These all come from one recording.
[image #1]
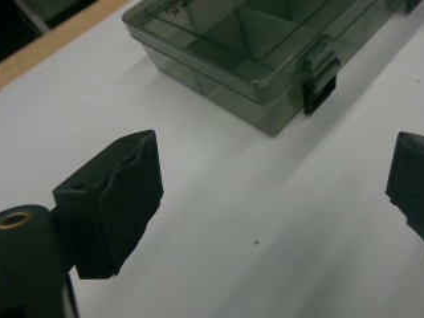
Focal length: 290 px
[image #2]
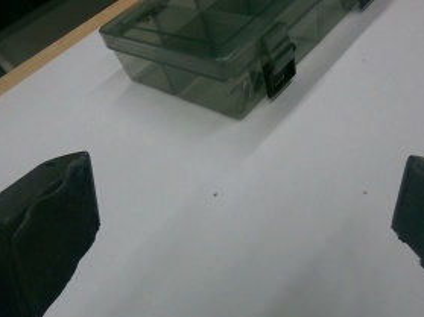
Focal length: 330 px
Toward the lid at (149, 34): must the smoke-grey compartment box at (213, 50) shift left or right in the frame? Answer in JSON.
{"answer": "left"}
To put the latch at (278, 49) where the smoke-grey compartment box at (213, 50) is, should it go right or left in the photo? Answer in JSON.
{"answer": "left"}
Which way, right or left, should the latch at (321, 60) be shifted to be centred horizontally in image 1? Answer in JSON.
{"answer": "left"}
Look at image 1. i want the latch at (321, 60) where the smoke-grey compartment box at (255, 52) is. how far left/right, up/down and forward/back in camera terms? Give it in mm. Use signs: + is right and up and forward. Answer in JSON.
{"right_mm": -34, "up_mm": 7, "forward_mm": 8}
